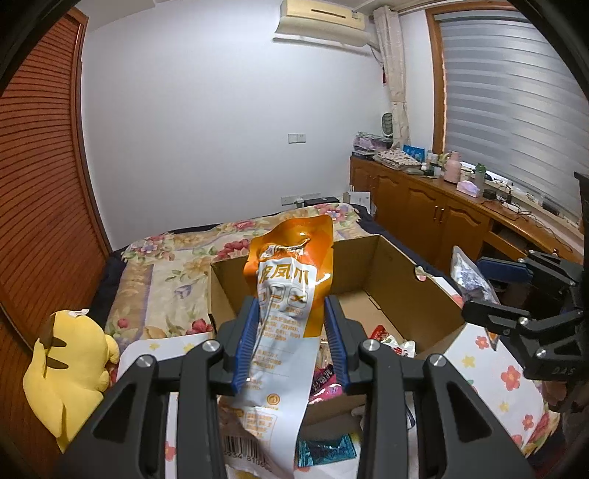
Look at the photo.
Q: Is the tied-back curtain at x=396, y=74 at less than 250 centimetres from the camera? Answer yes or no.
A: yes
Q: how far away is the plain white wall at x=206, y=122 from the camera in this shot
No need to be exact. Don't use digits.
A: one hundred fifty-six centimetres
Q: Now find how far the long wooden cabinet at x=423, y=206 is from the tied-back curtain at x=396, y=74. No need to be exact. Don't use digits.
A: one hundred twenty-seven centimetres
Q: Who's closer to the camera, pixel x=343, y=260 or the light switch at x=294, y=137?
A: pixel x=343, y=260
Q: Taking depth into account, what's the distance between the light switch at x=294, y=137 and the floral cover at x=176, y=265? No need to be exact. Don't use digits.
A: one hundred fifty-two centimetres
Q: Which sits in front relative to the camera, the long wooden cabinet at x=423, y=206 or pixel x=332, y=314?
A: pixel x=332, y=314
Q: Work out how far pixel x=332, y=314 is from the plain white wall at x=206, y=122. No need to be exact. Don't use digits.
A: one hundred ninety-two centimetres
